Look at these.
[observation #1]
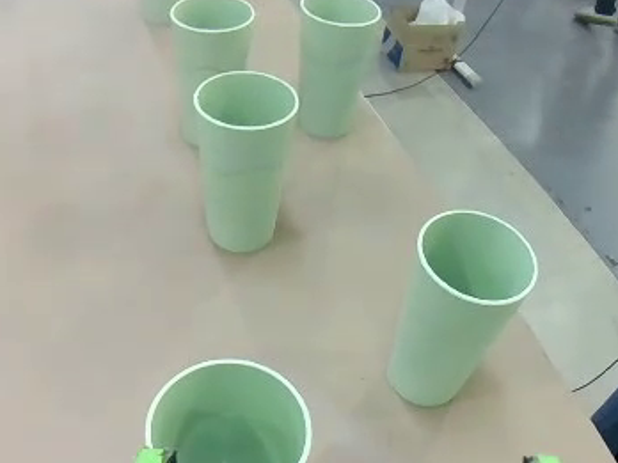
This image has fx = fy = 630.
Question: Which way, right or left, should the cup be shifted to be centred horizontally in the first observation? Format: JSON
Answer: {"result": "left"}

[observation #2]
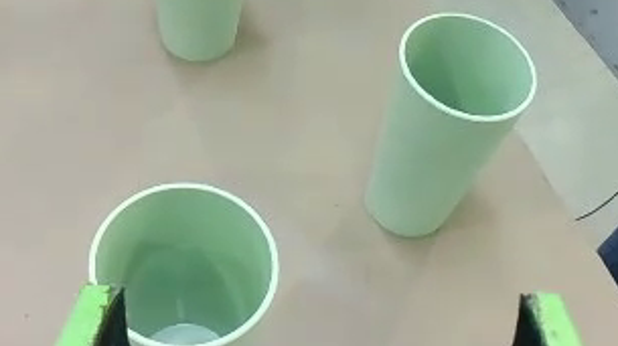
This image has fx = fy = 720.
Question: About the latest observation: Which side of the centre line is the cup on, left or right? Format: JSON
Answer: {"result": "right"}

